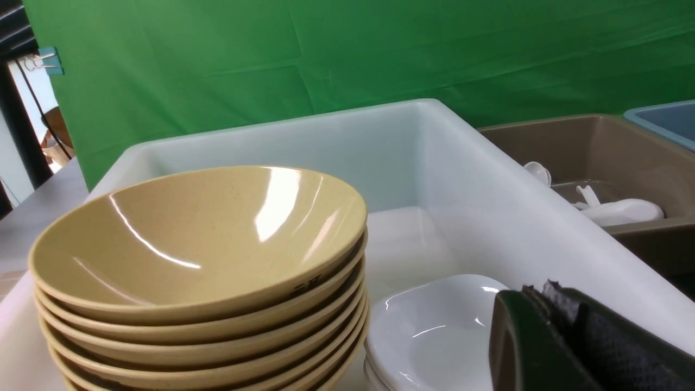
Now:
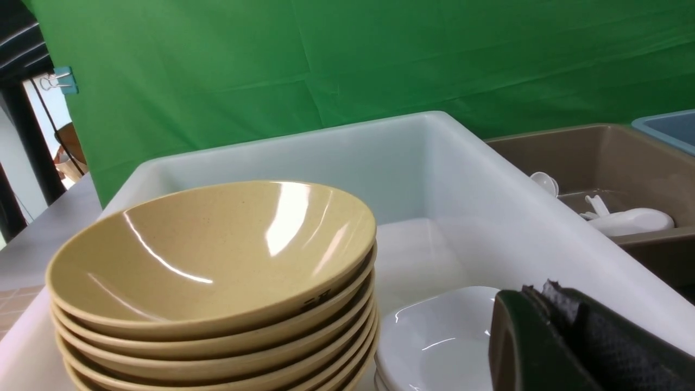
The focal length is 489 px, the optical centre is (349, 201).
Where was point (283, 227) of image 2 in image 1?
[273, 213]
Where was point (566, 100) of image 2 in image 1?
[559, 89]
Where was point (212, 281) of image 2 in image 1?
[199, 266]
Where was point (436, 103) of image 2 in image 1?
[429, 90]
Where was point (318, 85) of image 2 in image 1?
[311, 70]
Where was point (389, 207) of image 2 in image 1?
[380, 195]
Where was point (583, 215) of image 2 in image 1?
[575, 205]
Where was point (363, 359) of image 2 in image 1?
[353, 345]
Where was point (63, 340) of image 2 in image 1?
[46, 323]
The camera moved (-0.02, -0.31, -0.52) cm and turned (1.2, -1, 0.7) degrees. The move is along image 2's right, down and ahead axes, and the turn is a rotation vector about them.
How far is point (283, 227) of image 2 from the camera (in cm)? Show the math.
In image 1: (273, 213)
Lens distortion: small
Corrected for the turn = (273, 213) rotated by (-1.2, 1, -0.7) degrees = (282, 224)
Shift in y = 224 − 227 = -3 px, too small to triangulate
Depth ≈ 44.7 cm
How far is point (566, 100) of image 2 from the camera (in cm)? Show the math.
In image 1: (559, 89)
Lens distortion: small
Corrected for the turn = (559, 89) rotated by (-1.2, 1, -0.7) degrees = (567, 96)
Shift in y = 96 − 100 = -4 px, too small to triangulate
Depth ≈ 69.8 cm
